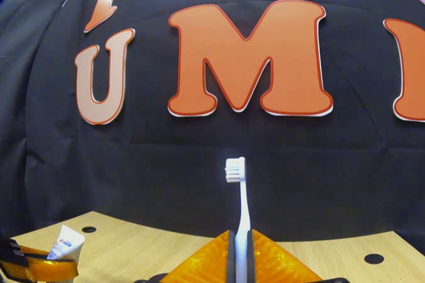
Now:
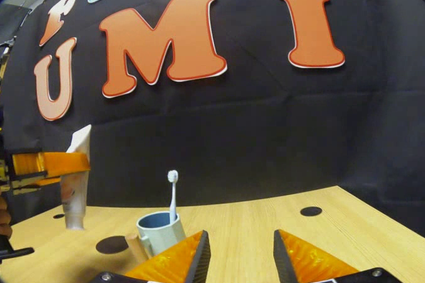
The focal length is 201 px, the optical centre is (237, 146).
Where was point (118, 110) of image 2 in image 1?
[186, 133]
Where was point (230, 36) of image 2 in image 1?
[340, 69]
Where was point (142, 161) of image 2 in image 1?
[208, 194]
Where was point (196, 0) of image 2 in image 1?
[301, 14]
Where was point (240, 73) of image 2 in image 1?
[340, 115]
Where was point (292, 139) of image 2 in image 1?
[374, 191]
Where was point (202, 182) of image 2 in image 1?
[272, 224]
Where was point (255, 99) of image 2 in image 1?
[353, 147]
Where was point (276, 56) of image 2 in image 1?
[381, 102]
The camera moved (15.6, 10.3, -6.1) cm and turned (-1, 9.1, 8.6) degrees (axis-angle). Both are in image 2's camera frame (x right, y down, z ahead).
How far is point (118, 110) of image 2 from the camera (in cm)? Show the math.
In image 1: (186, 133)
Lens distortion: too large to triangulate
Estimated depth ≈ 52.5 cm
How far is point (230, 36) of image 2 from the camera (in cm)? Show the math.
In image 1: (340, 69)
Lens distortion: too large to triangulate
Estimated depth ≈ 47.4 cm
